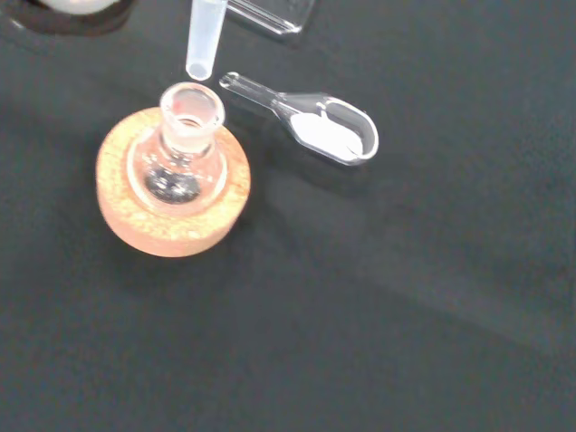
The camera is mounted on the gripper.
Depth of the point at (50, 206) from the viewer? 29.3 centimeters
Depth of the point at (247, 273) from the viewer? 31.3 centimeters
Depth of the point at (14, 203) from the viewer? 28.8 centimeters
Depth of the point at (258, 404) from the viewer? 28.9 centimeters
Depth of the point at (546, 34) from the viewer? 47.1 centimeters
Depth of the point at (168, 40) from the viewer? 35.3 centimeters
